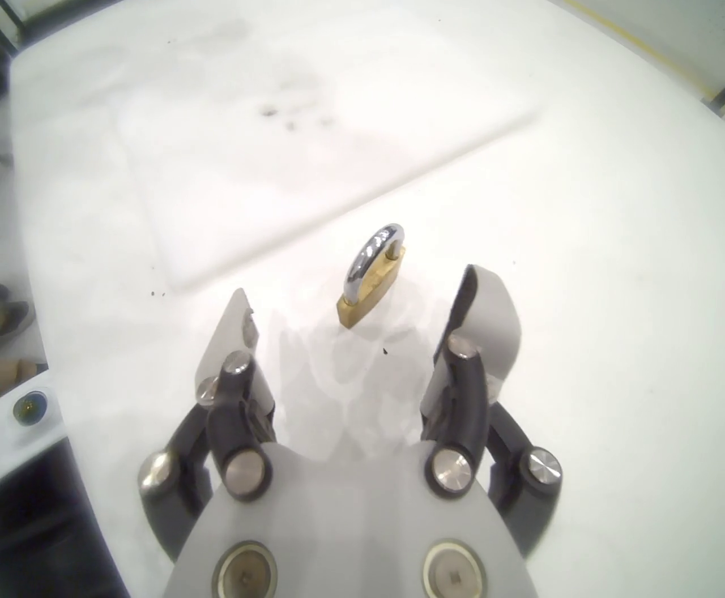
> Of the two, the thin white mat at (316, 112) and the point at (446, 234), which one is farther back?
the thin white mat at (316, 112)
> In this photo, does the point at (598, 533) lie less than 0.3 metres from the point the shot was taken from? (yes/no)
yes
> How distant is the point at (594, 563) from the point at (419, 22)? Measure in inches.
about 17 inches
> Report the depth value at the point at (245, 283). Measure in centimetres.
about 16 centimetres
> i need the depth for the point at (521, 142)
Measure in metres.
about 0.21 metres
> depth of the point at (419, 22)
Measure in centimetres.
about 27 centimetres
